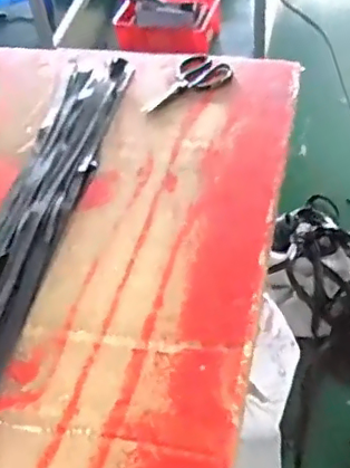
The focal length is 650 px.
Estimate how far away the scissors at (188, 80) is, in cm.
138.2
